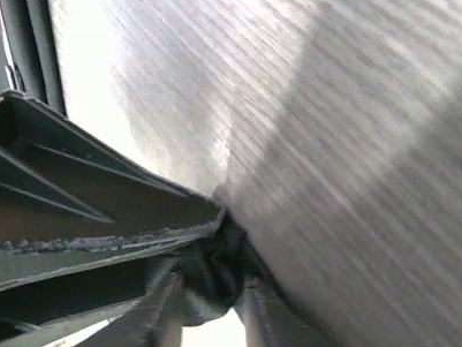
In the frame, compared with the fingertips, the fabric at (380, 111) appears higher.
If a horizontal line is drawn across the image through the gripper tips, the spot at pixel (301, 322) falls below it.
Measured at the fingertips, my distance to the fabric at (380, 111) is 8.3 centimeters.
